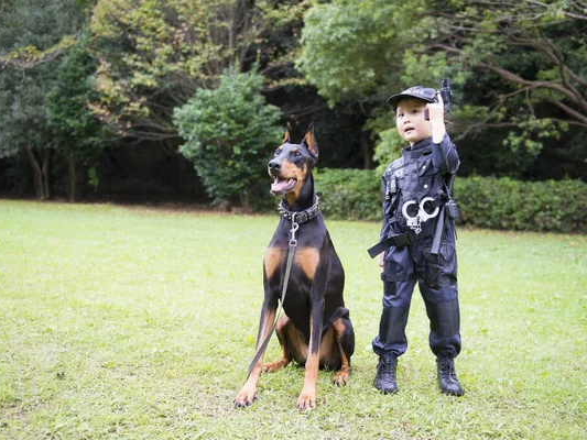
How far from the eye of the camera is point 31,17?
19630 millimetres

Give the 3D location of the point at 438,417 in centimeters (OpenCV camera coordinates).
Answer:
(91, 124, 334)

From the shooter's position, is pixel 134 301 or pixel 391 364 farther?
pixel 134 301

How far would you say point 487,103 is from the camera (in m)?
19.0

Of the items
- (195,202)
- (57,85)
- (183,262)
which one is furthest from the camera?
(195,202)

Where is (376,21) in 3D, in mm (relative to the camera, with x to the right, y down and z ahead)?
(2111, -5079, 13660)

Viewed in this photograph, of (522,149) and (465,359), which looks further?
(522,149)

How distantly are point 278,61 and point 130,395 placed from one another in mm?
17224

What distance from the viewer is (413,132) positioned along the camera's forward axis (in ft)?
12.2

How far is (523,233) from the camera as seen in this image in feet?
47.1

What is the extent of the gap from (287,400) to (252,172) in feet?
48.7

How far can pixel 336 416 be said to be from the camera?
333 centimetres

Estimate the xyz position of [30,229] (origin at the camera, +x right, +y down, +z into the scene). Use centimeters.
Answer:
(-586, 21, 1201)

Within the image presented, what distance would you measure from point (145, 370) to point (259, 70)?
61.5 feet

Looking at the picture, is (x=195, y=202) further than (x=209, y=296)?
Yes

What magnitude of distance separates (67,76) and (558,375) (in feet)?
63.9

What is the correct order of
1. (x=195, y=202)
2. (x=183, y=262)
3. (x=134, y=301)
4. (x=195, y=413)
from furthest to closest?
(x=195, y=202) → (x=183, y=262) → (x=134, y=301) → (x=195, y=413)

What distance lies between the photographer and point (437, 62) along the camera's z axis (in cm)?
1333

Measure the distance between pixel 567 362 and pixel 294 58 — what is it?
638 inches

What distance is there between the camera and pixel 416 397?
12.0ft

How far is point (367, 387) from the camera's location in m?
3.81

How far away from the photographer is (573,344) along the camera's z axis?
4973mm

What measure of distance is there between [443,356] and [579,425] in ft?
3.00
